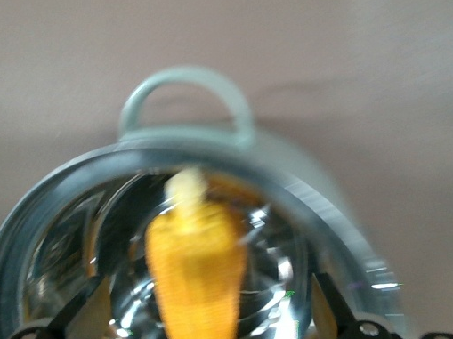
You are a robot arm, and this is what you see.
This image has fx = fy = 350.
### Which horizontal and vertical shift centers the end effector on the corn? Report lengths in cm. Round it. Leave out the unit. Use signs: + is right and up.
[-1, 0]

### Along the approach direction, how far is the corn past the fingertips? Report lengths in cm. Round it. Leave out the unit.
2

